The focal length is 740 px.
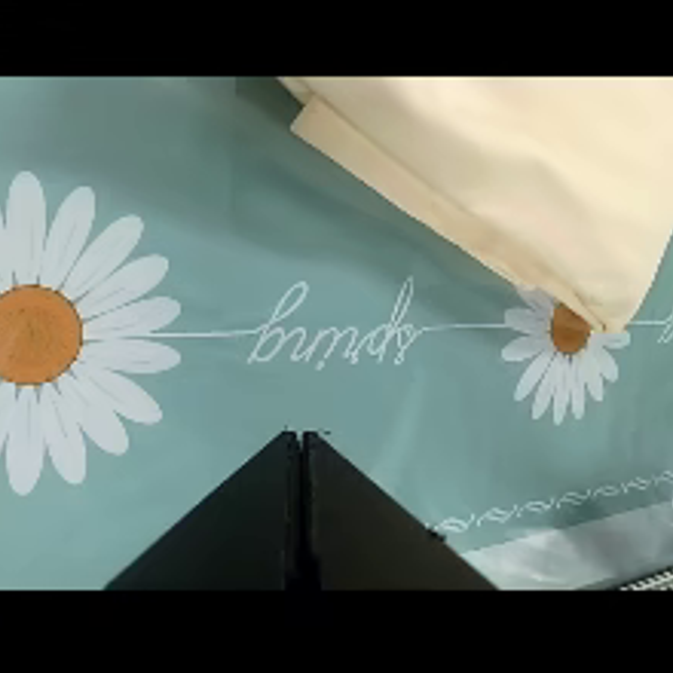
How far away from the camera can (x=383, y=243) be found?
356 mm

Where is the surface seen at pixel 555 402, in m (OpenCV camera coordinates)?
(0.131, 0.040, 0.446)

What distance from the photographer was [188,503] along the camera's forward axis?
12.56 inches

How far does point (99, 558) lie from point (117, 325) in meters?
0.097

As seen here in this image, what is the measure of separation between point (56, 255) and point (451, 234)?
0.179 meters

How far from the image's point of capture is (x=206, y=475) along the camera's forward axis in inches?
12.67

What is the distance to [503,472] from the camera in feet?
1.414

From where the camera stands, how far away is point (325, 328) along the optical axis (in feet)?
1.134

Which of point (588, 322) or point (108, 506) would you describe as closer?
point (108, 506)

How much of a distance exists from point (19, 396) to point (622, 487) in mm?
396

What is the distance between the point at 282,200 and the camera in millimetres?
322

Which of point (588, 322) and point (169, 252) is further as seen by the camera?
point (588, 322)

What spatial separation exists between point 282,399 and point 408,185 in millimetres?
112

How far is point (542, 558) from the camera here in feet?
1.531

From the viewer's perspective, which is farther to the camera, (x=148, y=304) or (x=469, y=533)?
(x=469, y=533)

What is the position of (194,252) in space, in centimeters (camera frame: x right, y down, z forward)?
(-5.9, -3.5, 30.3)

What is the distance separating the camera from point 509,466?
0.433 metres

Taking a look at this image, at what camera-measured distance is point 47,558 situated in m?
0.288

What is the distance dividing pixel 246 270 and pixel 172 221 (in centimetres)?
3.9

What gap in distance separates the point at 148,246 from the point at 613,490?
360 mm

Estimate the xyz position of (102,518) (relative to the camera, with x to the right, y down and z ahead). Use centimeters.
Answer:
(-9.6, 7.5, 29.8)
